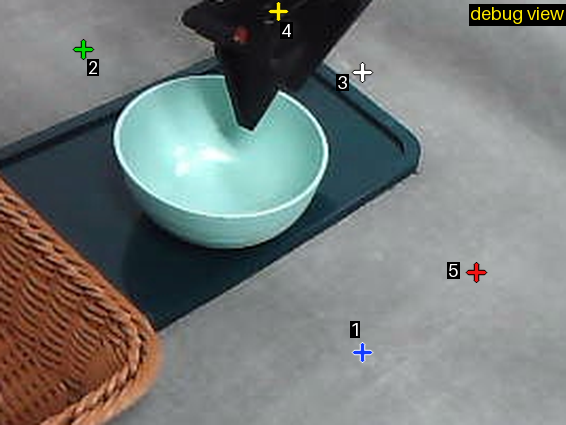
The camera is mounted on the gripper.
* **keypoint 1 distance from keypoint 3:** 26.2 cm.
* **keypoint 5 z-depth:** 60.6 cm.
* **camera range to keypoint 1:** 55.5 cm.
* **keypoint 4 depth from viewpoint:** 56.6 cm.
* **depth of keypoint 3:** 73.8 cm.
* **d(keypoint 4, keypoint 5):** 20.0 cm.
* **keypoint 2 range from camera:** 72.1 cm.
